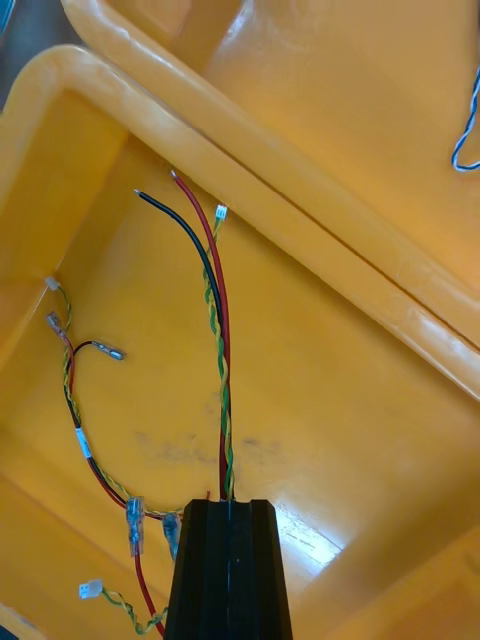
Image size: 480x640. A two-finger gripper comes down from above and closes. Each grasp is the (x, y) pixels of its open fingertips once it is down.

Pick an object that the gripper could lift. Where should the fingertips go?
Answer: [[204, 377], [248, 382]]

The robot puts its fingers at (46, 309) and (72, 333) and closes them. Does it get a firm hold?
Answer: No

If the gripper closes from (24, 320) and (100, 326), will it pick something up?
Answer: No

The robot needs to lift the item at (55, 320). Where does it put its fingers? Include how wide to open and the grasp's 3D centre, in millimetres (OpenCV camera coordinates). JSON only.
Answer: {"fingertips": [[41, 335], [83, 317]], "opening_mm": 34, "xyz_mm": [-107, 5, 248]}

